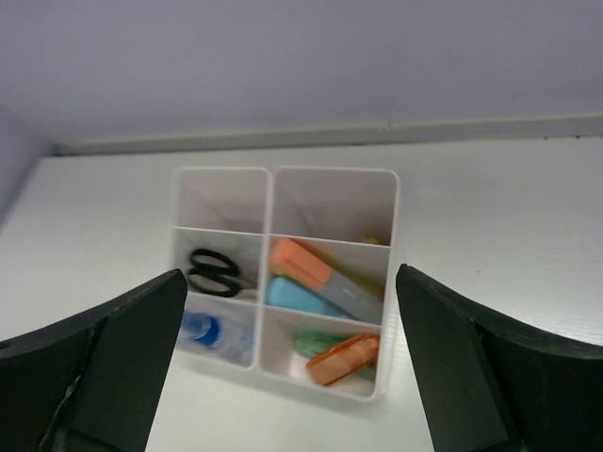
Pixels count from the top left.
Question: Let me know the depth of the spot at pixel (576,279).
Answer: 12.1 inches.

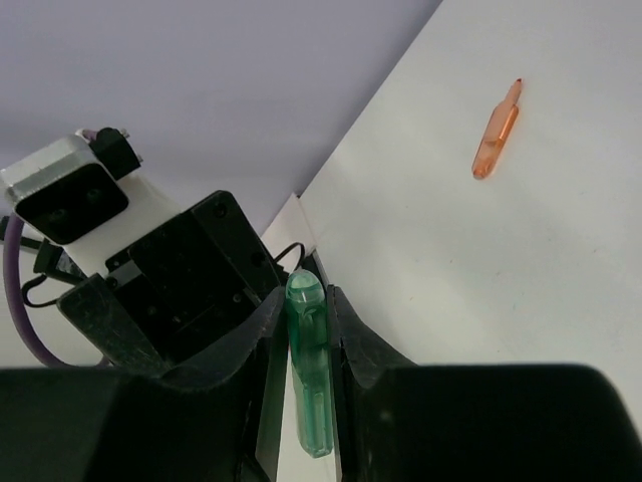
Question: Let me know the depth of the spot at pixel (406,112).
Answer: 23.0 inches.

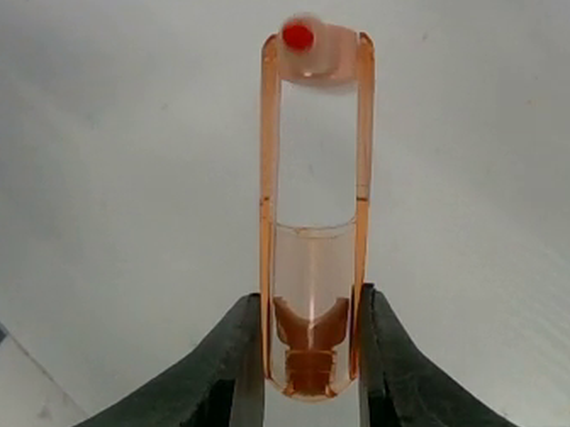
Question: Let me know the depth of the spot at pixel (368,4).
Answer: 11.6 inches.

